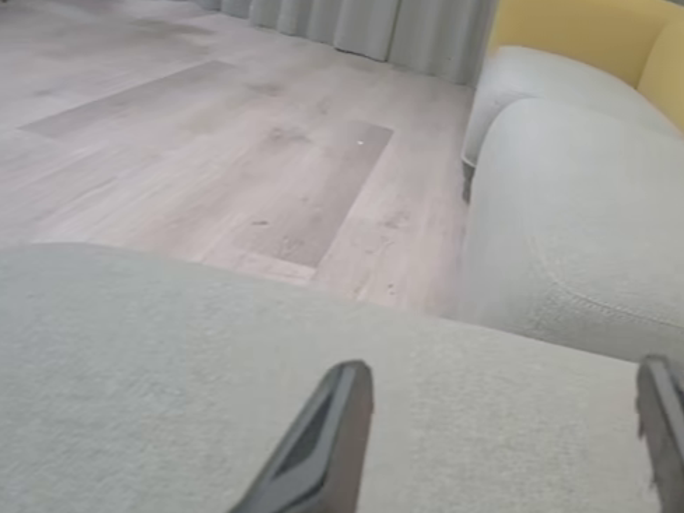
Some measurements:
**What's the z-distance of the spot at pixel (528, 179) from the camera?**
About 0.96 m.

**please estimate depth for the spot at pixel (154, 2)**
Looks like 3.65 m.

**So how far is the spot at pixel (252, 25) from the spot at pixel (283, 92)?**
Roughly 1.31 m in a straight line.

